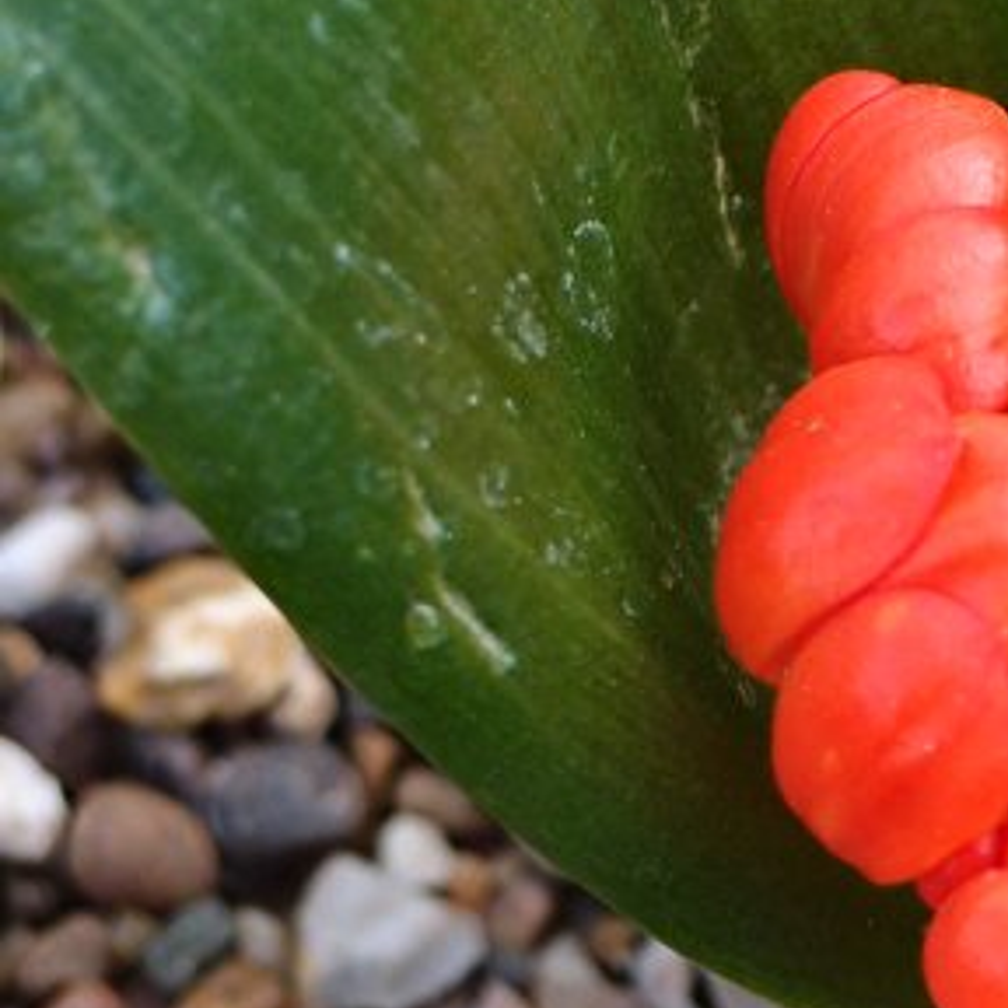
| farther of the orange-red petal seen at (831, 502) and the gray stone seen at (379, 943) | the gray stone |
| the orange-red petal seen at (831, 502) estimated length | 1.2 cm |
